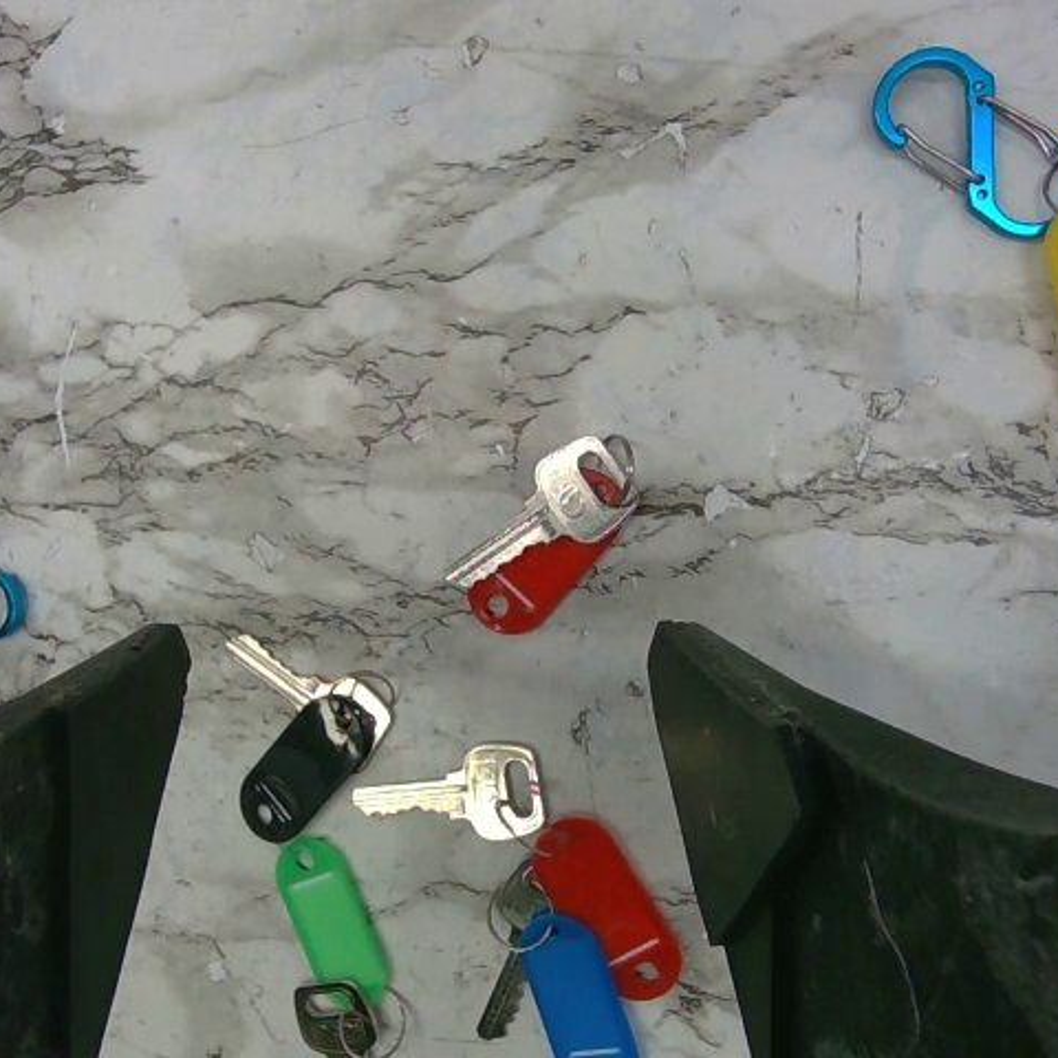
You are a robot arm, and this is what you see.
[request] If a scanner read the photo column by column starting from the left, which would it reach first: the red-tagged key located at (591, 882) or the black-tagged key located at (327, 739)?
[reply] The black-tagged key
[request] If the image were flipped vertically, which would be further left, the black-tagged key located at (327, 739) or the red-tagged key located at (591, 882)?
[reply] The black-tagged key
